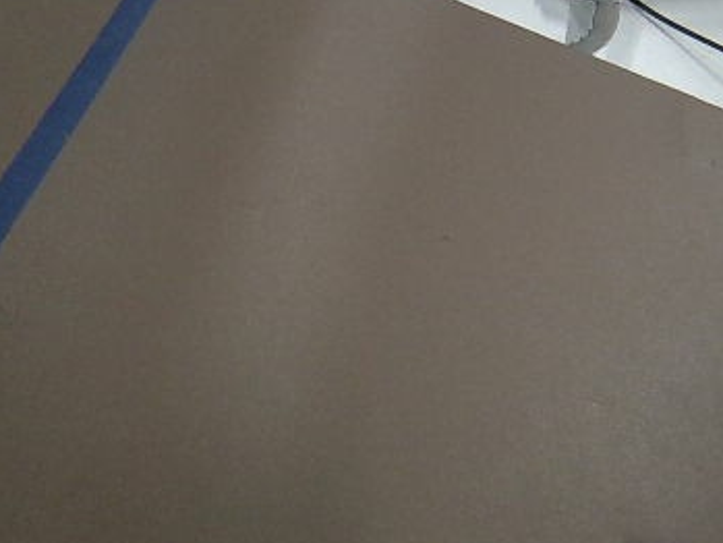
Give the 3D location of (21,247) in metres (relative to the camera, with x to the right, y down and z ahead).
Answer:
(-0.091, -0.006, 0.271)

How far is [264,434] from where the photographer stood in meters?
0.256

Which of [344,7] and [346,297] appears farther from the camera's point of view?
[344,7]

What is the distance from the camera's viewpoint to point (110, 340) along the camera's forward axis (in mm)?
261

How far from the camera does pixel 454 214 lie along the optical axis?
0.316m

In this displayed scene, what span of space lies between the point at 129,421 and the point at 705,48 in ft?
1.505

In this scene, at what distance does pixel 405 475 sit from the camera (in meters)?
0.259

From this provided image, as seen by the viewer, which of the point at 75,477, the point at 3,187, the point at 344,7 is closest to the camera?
the point at 75,477

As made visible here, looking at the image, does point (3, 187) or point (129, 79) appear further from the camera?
point (129, 79)

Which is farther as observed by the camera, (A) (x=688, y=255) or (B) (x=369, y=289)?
(A) (x=688, y=255)

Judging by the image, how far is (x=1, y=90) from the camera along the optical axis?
29.9cm

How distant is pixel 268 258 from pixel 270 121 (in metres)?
0.054

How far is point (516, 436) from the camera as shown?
27.4cm

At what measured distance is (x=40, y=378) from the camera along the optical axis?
0.824 ft

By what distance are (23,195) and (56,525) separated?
9.6 centimetres

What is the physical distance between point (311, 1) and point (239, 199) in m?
0.098

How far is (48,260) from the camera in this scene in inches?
10.64

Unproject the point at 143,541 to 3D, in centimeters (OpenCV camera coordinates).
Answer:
(-5.1, 6.4, 23.4)

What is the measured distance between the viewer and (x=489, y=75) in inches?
14.10

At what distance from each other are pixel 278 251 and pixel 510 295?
0.074 meters

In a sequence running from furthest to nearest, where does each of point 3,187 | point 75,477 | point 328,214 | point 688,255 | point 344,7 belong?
point 344,7
point 688,255
point 328,214
point 3,187
point 75,477

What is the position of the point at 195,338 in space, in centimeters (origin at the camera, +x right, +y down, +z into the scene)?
(-4.5, 1.8, 26.7)

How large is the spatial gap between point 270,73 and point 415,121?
0.169ft
